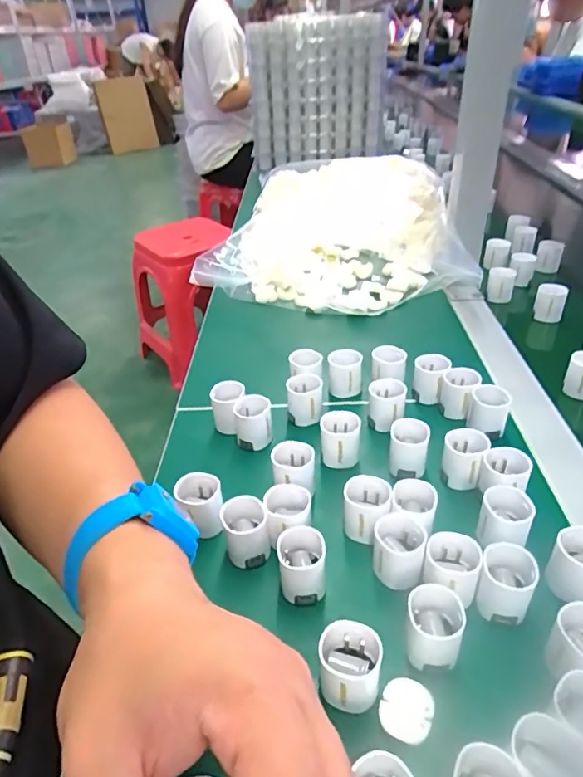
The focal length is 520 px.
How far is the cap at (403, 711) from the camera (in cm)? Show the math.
Edge pixels: (406, 677), (406, 744)
Actual span ≈ 3.3 cm
Span in pixels = 744 - 677 = 67 px
Distance = focal length × actual span / span in pixels = 520 × 3.3 / 67 = 25.6 cm
